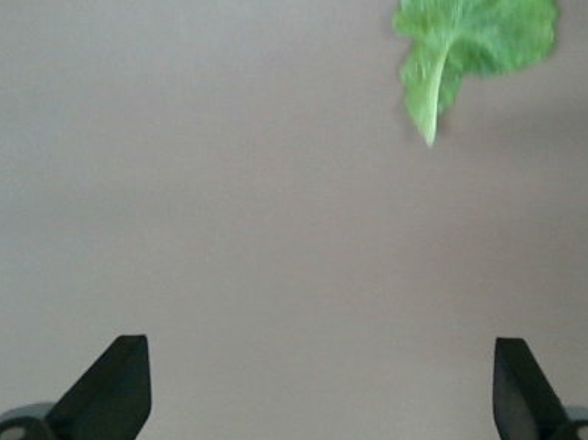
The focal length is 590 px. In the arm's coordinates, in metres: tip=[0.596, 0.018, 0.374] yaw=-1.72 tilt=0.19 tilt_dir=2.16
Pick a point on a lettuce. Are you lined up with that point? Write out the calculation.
Lettuce: pixel (479, 11)
Where the gripper would land: (407, 128)
Gap right in the picture: about 0.061 m
Gap up in the picture: about 0.102 m
Picture right, in the arm's axes = (cos(yaw), sin(yaw)) = (cos(-1.72), sin(-1.72)) = (-0.149, -0.989)
Picture up, in the arm's axes = (-sin(yaw), cos(yaw)) = (0.989, -0.149)
Move = gap right * picture right + gap up * picture up = 0.061 * (-0.149, -0.989) + 0.102 * (0.989, -0.149) = (0.092, -0.076) m
New position = tip + move = (0.596, 0.018) + (0.092, -0.076) = (0.688, -0.058) m
Distance to move = sqrt(0.092^2 + (-0.076)^2) = 0.119 m
Lined up (within 0.02 m)? 0.119 >= 0.02, so no
